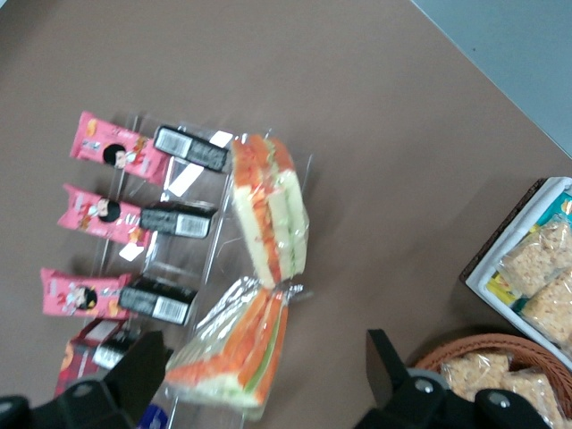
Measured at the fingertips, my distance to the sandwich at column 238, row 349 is 0.135 meters.
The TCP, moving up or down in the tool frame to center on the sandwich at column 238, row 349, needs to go 0.069 meters down.
